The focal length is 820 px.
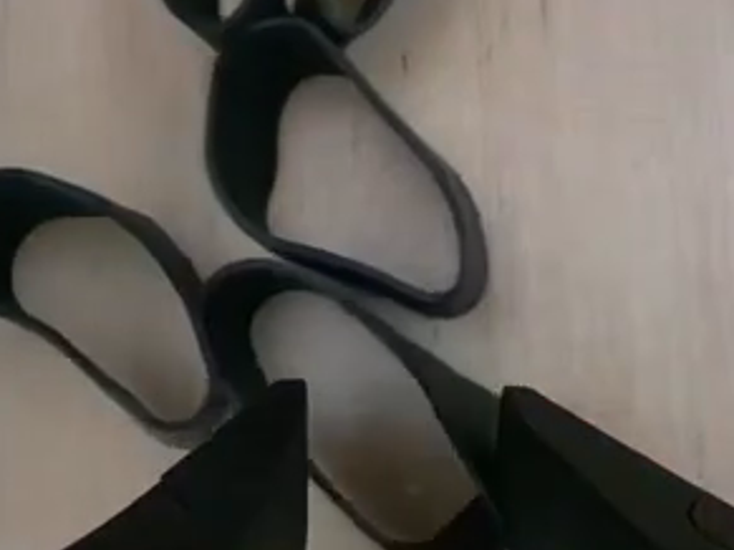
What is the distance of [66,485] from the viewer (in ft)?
0.47

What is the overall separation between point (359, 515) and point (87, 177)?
0.08 metres

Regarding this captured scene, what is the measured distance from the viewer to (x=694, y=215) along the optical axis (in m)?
0.12

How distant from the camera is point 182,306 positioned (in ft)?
0.46

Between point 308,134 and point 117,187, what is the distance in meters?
0.04

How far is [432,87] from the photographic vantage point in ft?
0.45

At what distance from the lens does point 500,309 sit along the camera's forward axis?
0.13m

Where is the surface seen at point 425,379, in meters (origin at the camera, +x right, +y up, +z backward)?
(0.008, -0.016, -0.123)

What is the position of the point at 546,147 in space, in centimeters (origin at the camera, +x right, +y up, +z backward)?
(2.8, 2.0, -13.2)

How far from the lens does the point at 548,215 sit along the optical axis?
0.425ft

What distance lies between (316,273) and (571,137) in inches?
1.80

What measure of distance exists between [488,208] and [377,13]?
3.7 centimetres

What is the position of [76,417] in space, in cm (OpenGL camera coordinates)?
(-5.3, -2.6, -14.5)

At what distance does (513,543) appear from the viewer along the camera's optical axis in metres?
0.10

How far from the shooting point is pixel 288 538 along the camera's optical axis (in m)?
0.09

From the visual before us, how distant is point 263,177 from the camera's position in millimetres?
138

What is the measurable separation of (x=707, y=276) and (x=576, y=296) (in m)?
0.02

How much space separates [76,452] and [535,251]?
0.287 feet
